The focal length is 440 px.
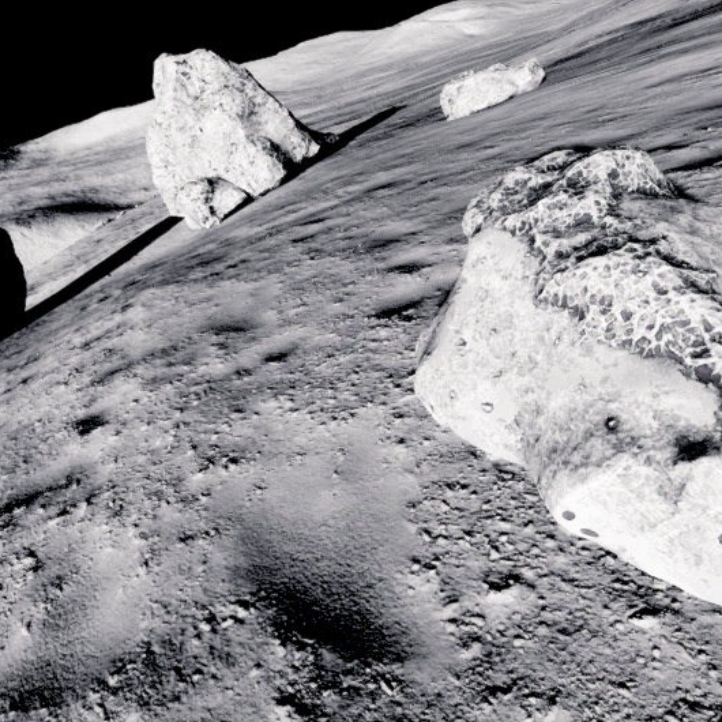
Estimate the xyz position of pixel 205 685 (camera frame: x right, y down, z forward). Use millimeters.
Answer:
(-775, 1607, 2116)

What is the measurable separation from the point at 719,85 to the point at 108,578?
1141 centimetres

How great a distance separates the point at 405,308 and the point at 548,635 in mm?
3244

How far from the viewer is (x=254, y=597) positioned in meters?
2.43

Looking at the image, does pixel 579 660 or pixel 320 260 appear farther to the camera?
pixel 320 260

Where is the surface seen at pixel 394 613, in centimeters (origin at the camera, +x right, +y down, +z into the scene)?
(16, 125, 214)

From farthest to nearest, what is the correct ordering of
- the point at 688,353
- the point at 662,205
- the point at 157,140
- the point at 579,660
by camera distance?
the point at 157,140, the point at 662,205, the point at 688,353, the point at 579,660

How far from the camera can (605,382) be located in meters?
2.07

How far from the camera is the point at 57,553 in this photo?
3.20m

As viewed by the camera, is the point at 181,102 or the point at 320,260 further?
the point at 181,102

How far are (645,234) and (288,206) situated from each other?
11.3 metres

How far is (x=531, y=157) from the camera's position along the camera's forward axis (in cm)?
786

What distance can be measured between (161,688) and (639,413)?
2651 millimetres

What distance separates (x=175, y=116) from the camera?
16070 mm

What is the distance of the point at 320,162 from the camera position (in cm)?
1890

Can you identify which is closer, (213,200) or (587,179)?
(587,179)

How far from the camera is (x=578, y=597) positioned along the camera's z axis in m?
1.97

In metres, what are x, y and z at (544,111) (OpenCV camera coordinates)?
(4.53, -6.20, 11.01)

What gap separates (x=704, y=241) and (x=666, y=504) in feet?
4.62

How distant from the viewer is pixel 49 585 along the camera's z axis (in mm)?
2971

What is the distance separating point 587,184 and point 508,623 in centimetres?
247

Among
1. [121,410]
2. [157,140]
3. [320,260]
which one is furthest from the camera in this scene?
[157,140]

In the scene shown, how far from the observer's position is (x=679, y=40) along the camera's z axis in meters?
12.9
